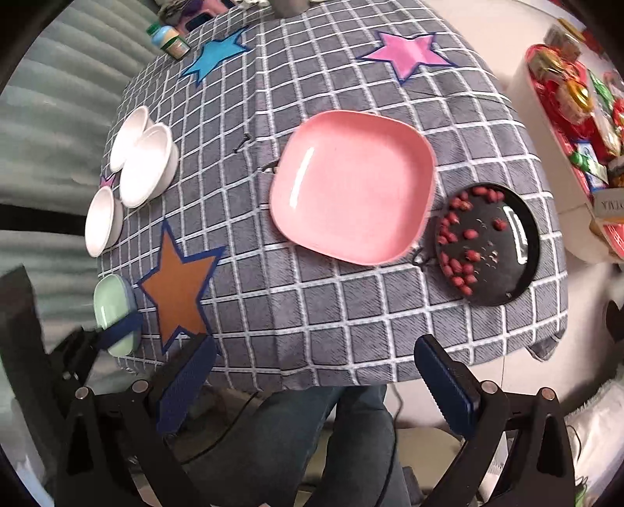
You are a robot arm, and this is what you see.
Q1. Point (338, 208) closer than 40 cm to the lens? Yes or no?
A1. Yes

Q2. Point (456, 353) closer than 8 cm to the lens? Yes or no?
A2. No

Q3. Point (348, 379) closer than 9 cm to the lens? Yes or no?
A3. No

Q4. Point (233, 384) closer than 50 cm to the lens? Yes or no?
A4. Yes

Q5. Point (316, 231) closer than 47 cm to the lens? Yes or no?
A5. Yes

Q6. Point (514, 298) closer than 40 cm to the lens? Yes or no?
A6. Yes

